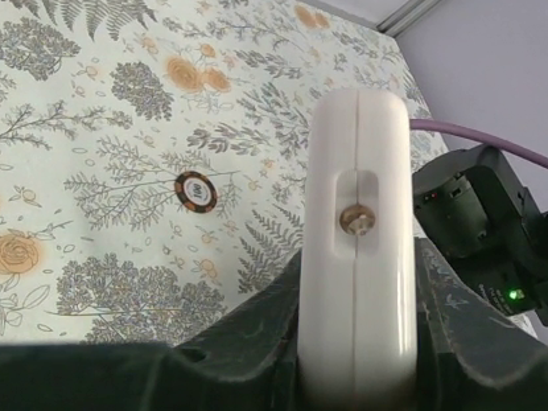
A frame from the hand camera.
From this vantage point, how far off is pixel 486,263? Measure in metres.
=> 0.366 metres
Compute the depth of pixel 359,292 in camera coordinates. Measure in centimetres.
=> 8.4 centimetres
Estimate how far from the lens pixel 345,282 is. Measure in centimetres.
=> 8.5 centimetres
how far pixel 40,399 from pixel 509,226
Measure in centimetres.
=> 35.0 centimetres
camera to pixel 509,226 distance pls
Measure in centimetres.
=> 34.6 centimetres
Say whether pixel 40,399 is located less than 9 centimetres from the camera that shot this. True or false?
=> true
